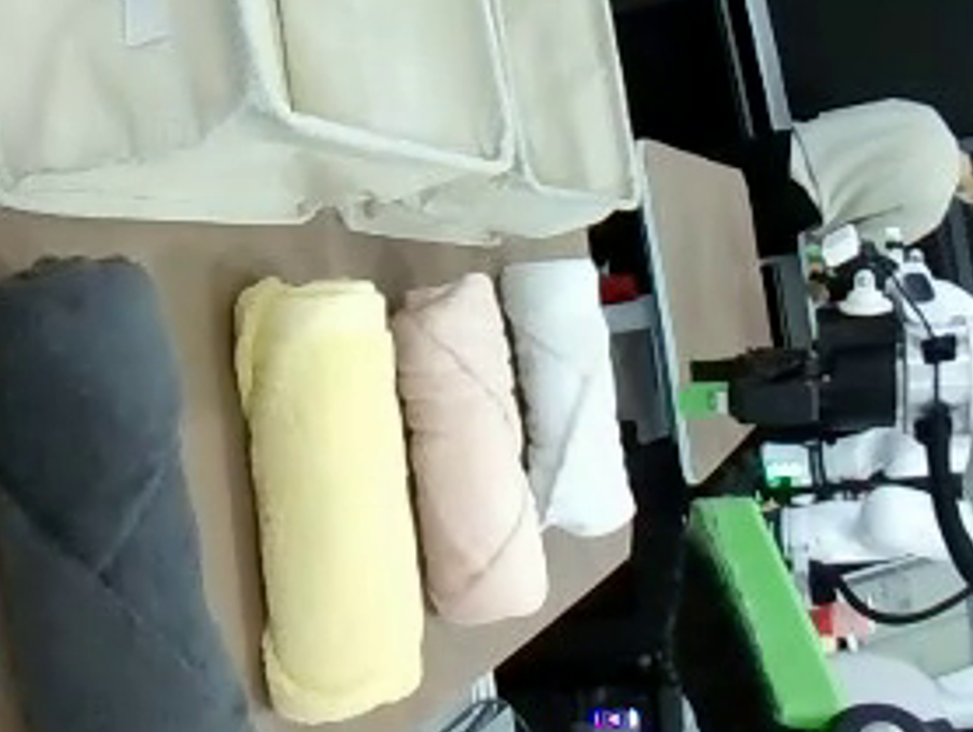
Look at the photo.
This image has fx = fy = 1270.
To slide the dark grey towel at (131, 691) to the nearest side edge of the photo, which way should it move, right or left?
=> Left
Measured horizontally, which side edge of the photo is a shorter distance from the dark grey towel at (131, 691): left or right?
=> Left
